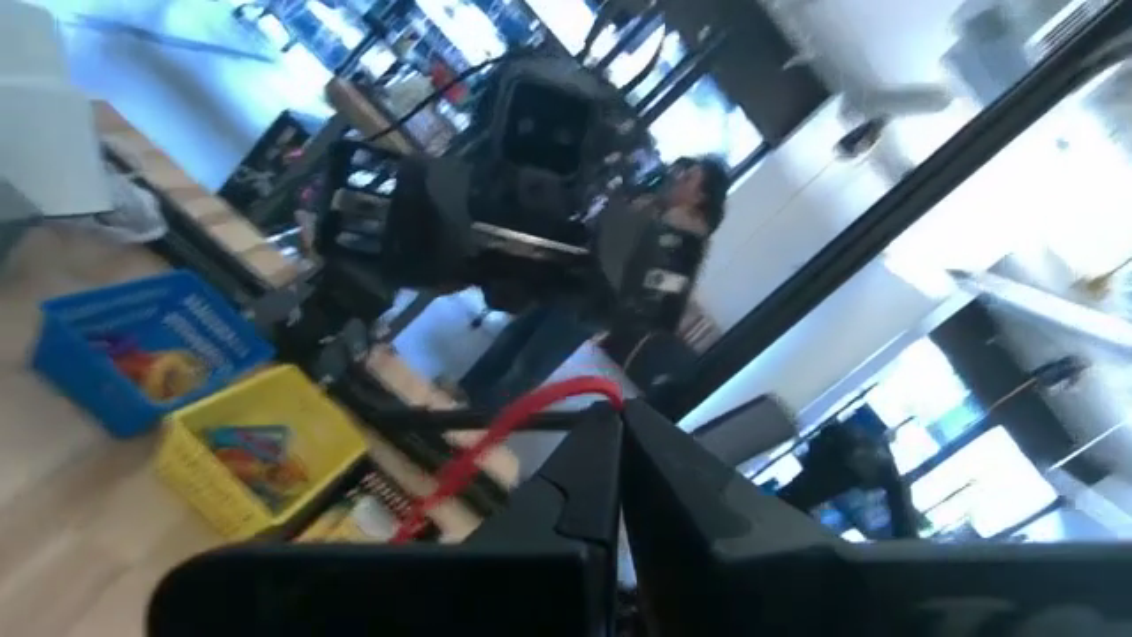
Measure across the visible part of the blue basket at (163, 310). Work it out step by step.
Actual size: about 15.2 cm
Edges: (59, 387), (219, 296)
Size in pixels = sqrt((219 - 59)^2 + (387 - 296)^2) = 184 px
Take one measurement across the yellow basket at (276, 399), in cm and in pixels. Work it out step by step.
Actual size: about 15.5 cm
Edges: (193, 503), (317, 387)
Size in pixels = sqrt((317 - 193)^2 + (503 - 387)^2) = 170 px
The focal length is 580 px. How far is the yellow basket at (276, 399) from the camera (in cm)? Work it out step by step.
Depth = focal length * actual size / size in pixels = 580 * 15.5 / 170 = 52.9 cm
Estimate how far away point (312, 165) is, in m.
1.969
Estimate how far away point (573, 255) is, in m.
0.276
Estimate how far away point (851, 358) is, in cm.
426.5
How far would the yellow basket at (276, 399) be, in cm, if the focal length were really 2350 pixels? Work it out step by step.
Depth = focal length * actual size / size in pixels = 2350 * 15.5 / 170 = 214.3 cm
